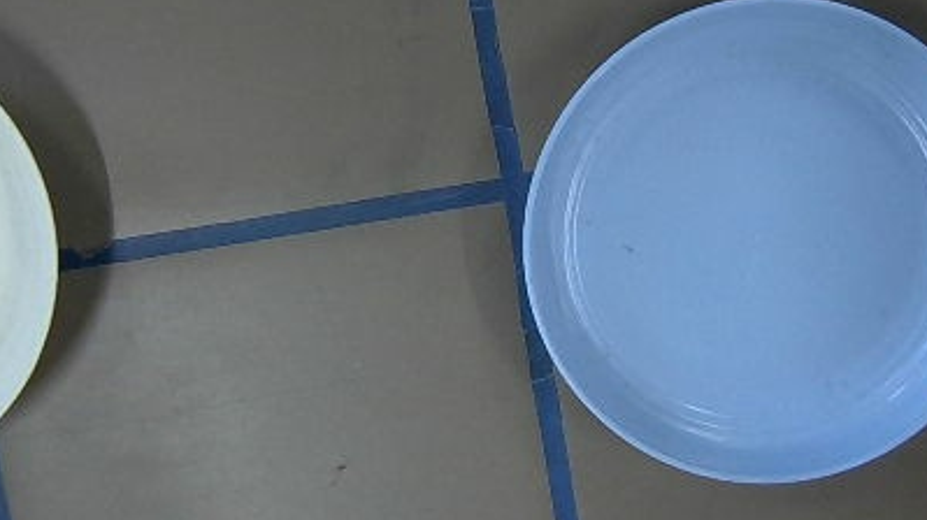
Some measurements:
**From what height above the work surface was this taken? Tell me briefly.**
It's 46 centimetres up.

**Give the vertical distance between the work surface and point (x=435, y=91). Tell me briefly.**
It's 0 centimetres up.

